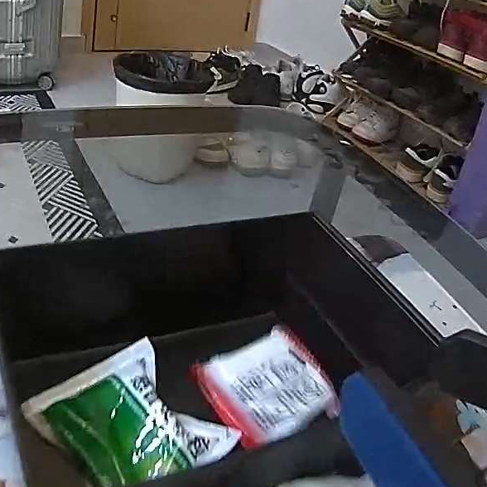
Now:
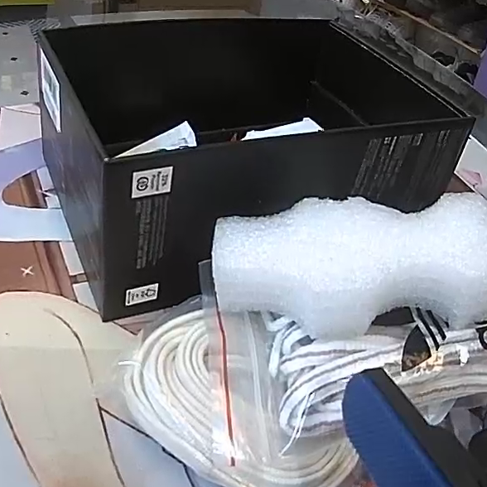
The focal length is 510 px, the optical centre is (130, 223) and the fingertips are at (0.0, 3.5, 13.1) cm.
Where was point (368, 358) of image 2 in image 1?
out of view
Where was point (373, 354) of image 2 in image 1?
out of view
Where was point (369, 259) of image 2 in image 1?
out of view
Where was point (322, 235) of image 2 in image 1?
out of view
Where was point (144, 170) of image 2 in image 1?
out of view
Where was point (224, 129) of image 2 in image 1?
[190, 330]
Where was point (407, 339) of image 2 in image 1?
out of view
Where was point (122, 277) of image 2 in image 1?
out of view
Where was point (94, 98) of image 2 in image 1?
[41, 323]
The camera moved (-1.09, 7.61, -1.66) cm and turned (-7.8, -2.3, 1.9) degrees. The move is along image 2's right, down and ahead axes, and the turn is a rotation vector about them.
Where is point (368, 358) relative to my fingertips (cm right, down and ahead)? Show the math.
Match in image 1: out of view, so can't triangulate
Estimated depth ≈ 12.9 cm
Right of the camera ≈ 6.7 cm
Down from the camera ≈ 3.8 cm
From the fingertips = (right, down, depth) - fingertips = (6.7, 3.8, 12.9) - (0.0, 3.5, 13.1) = (6.7, 0.3, -0.2) cm
If I closed now, would that point be between the fingertips? no
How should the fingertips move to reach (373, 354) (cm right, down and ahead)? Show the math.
Match in image 1: out of view, so can't triangulate
Estimated depth ≈ 12.9 cm
Right of the camera ≈ 6.9 cm
Down from the camera ≈ 3.7 cm
From the fingertips = (right, down, depth) - fingertips = (6.9, 3.7, 12.9) - (0.0, 3.5, 13.1) = (6.9, 0.2, -0.2) cm
If I closed now, would that point be between the fingertips? no
